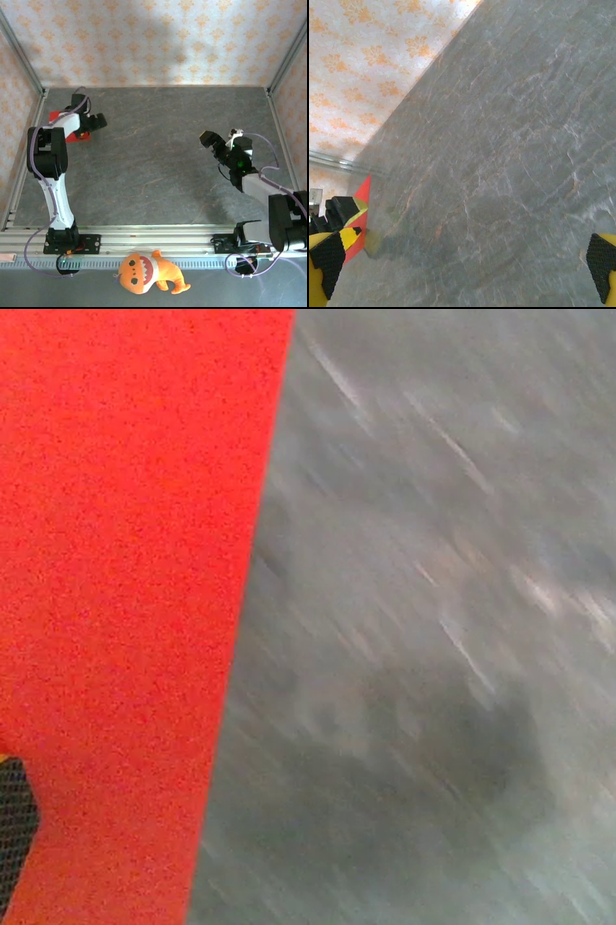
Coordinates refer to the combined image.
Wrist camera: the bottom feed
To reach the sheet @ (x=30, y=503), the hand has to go left.
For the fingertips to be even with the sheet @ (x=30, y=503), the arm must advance 0.018m.
